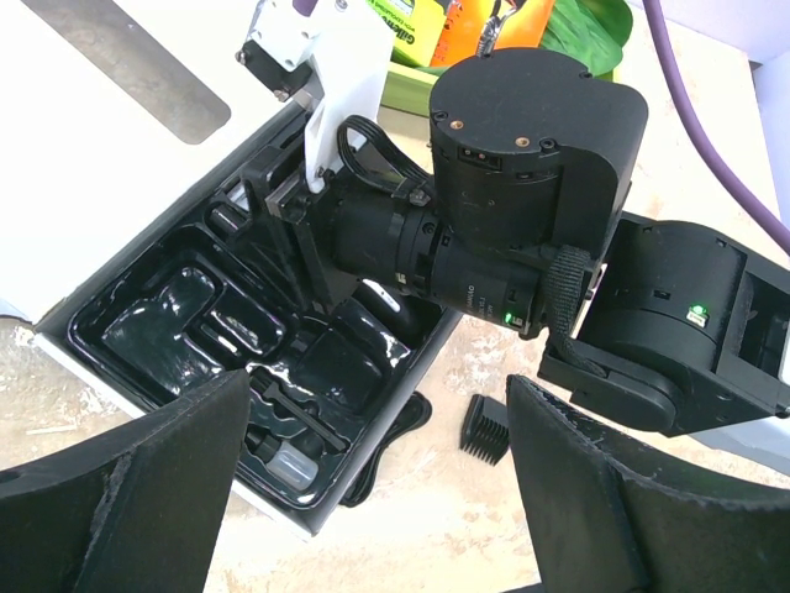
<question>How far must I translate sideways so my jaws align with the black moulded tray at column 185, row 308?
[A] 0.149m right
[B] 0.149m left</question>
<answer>B</answer>
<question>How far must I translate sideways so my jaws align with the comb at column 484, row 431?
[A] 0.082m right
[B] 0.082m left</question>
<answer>A</answer>
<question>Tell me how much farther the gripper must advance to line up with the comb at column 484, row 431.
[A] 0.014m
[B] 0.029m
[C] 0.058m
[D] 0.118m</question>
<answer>D</answer>
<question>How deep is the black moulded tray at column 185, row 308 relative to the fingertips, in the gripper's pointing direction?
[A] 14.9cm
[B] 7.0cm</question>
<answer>A</answer>
